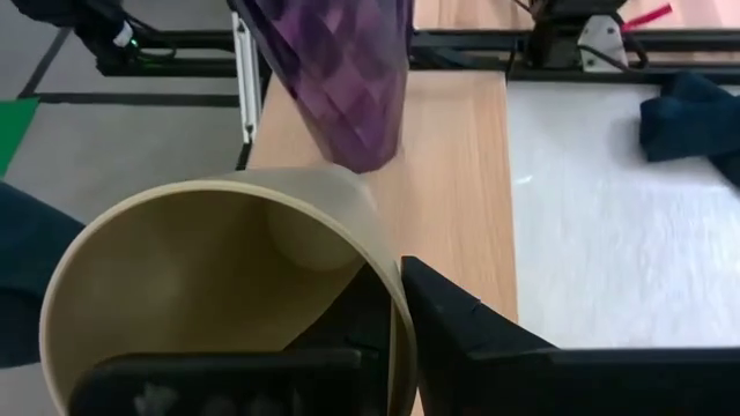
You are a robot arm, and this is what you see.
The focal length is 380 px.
The white tabletop @ (612, 254) appears at a camera distance of 37.8 centimeters.
The real-world distance between the beige cup @ (220, 288) and the white tabletop @ (612, 254) is approximately 38.4 centimeters.
The beige cup @ (220, 288) appears at a camera distance of 14.0 centimeters.
The distance between the lens and the shelf @ (456, 173) is 26.5 centimeters.
From where the picture was taken, the purple tumbler @ (341, 69) is about 19.7 centimeters away.
The z-distance from the camera to pixel (385, 216) is 25.8 centimeters.
The range from the camera to the dark blue cloth @ (694, 121) is 39.1 centimeters.
